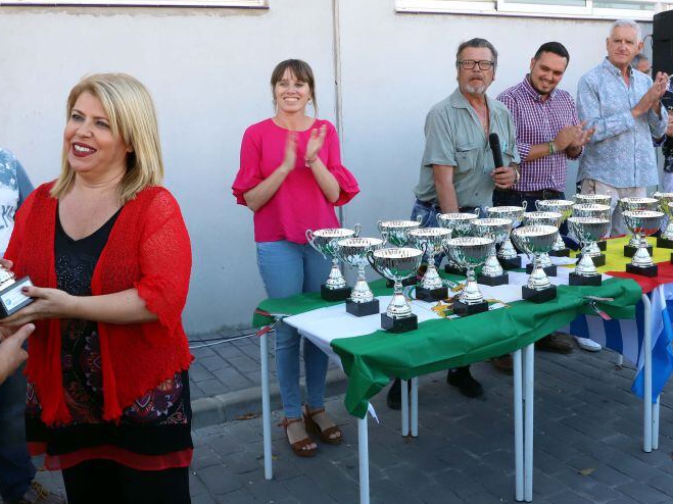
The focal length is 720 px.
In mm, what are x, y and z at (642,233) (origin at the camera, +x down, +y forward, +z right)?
(-103, 3837, 1600)

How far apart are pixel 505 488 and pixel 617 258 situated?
1375 mm

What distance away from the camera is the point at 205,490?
3386 mm

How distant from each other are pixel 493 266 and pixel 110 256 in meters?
1.99

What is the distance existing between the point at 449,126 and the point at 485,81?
34 centimetres

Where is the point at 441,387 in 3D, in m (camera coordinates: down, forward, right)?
(0.84, 4.54, 0.65)

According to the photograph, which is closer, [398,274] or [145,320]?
[145,320]

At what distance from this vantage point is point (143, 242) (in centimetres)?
197

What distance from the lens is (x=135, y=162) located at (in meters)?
2.11

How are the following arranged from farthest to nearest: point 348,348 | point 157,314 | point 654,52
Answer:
point 654,52
point 348,348
point 157,314

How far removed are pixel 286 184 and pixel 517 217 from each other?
1.23 metres

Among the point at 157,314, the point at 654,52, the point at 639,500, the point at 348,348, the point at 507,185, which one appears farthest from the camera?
the point at 654,52

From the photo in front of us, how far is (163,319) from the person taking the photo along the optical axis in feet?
6.43

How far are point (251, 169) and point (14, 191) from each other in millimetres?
1132

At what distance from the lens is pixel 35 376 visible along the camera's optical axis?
209 centimetres

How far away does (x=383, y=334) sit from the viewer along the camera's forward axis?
282 centimetres

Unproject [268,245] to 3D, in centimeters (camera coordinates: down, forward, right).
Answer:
(-4, 365, -35)

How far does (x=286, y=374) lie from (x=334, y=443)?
46 cm

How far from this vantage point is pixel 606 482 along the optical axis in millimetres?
3418

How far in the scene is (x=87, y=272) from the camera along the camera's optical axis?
200 centimetres

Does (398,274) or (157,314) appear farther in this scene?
(398,274)

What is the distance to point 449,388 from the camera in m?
4.51

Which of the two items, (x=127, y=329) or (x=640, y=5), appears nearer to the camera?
(x=127, y=329)
